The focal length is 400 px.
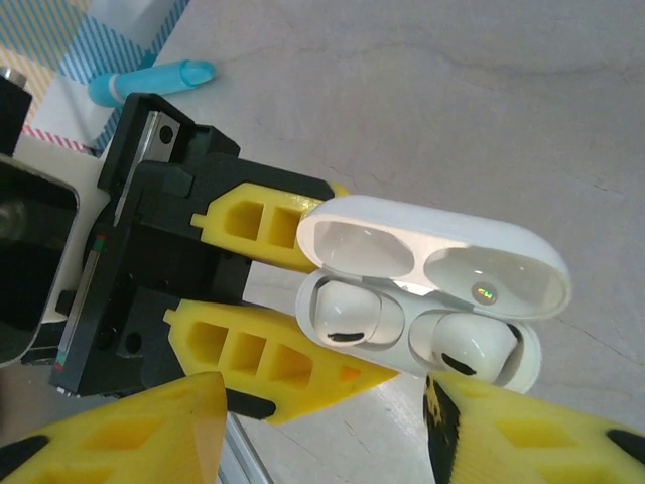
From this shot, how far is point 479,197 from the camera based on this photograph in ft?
0.906

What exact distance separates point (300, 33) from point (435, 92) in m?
0.167

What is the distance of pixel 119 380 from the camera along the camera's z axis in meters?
0.119

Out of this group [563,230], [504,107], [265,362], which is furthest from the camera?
[504,107]

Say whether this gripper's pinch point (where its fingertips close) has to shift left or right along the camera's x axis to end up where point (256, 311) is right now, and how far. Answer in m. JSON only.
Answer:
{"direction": "left", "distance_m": 0.019}

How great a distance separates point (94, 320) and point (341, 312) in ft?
0.234

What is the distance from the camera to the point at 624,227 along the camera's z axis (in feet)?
0.751

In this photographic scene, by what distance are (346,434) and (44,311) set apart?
254 mm

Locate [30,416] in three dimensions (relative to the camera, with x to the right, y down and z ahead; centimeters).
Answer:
(-41.8, 25.3, 57.2)

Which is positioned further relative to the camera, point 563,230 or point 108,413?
point 563,230

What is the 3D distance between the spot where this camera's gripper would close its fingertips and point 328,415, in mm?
245

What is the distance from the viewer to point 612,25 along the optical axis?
0.811ft

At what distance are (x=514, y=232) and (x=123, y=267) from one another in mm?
102

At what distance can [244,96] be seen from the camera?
0.424 meters

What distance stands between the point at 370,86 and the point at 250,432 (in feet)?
1.060

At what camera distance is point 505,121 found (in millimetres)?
274

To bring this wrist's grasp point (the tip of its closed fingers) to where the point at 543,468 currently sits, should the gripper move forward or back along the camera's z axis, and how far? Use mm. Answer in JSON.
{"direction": "back", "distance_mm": 37}

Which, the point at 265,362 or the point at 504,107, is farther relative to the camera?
the point at 504,107

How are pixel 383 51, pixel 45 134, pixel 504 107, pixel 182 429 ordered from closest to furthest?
pixel 182 429 → pixel 504 107 → pixel 383 51 → pixel 45 134

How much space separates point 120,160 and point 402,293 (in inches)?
3.75

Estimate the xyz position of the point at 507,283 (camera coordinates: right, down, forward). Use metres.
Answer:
(0.041, 0.009, 0.085)

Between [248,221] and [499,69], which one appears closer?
[248,221]

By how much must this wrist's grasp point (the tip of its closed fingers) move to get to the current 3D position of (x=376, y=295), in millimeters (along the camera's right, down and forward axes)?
(12, -23, 0)

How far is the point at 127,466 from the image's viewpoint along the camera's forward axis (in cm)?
5.6

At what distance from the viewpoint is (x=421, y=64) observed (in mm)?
315

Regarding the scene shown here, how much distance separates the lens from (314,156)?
0.360 meters

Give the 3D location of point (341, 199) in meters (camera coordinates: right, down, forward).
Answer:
(0.005, -0.010, 0.092)
